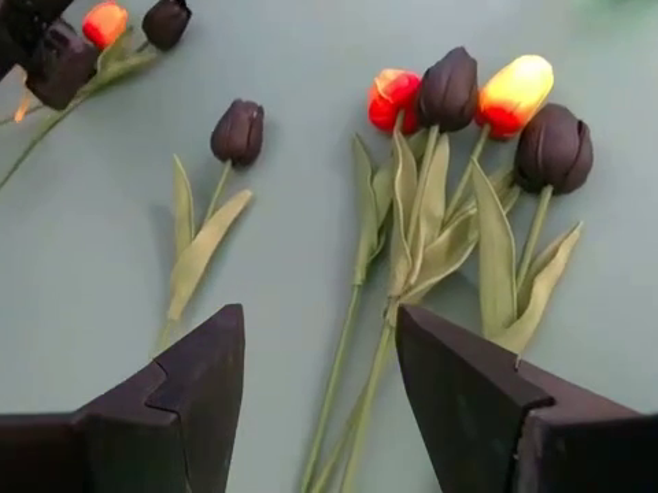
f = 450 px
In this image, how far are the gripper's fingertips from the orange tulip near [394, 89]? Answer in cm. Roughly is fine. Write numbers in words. nineteen centimetres
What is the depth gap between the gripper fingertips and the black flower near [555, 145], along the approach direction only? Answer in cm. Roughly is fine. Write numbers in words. twelve centimetres
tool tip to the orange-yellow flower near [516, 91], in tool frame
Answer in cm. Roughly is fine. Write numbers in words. right eleven centimetres / up five centimetres / forward fifteen centimetres
